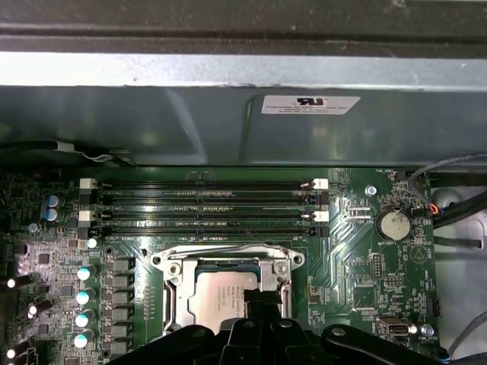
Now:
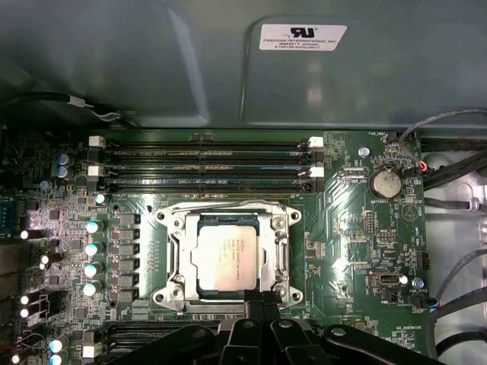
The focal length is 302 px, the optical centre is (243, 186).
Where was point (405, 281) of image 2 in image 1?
[414, 331]
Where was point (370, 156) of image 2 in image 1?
[377, 195]
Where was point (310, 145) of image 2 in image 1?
[315, 187]
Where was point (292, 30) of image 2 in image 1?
[299, 99]
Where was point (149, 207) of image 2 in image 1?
[144, 250]
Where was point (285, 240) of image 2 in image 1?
[288, 287]
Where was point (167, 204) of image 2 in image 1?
[163, 247]
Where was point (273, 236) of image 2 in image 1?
[275, 282]
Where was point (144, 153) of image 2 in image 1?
[139, 193]
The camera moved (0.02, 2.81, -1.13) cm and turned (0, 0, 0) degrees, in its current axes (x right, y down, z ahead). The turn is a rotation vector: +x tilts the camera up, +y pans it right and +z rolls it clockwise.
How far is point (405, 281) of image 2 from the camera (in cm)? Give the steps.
In image 1: (414, 331)
Lens distortion: small
Without the rotation = (414, 331) rotated by (0, 0, 0) degrees = (414, 331)
Disparity in y = 331 − 281 = 50 px
Pixels from centre = 331 − 186 = 145 px
Depth = (focal length × move down − pixels from centre × move ahead) / disparity = (302 × 2.81 − 145 × (-1.13)) / 50 = (848.62 − (-163.85)) / 50 = 1012.47 / 50 = 20.2 cm
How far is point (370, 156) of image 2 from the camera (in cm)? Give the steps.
In image 1: (377, 195)
Lens distortion: small
Without the rotation = (377, 195) rotated by (0, 0, 0) degrees = (377, 195)
Disparity in y = 195 − 156 = 39 px
Pixels from centre = 195 − 186 = 9 px
Depth = (focal length × move down − pixels from centre × move ahead) / disparity = (302 × 2.81 − 9 × (-1.13)) / 39 = (848.62 − (-10.17)) / 39 = 858.79 / 39 = 22.0 cm
